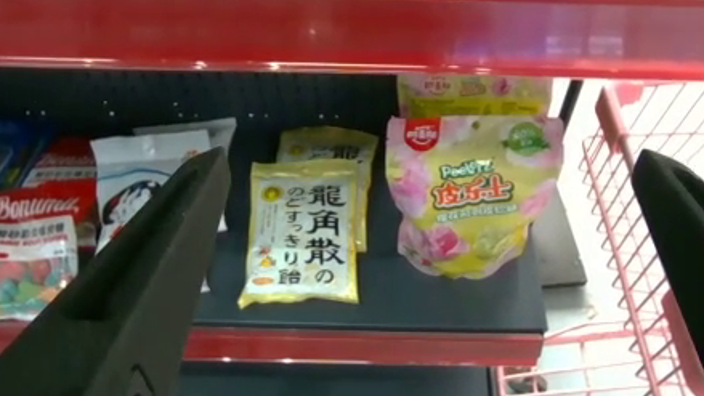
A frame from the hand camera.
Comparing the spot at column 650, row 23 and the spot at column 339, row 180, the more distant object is the spot at column 339, row 180.
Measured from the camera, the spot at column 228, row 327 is 23.1 inches away.
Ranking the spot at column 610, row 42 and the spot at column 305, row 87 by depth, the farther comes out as the spot at column 305, row 87.
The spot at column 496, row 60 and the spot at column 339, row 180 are 16.6 inches apart.
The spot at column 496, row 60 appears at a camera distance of 9.9 inches.
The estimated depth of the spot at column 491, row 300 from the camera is 23.7 inches.
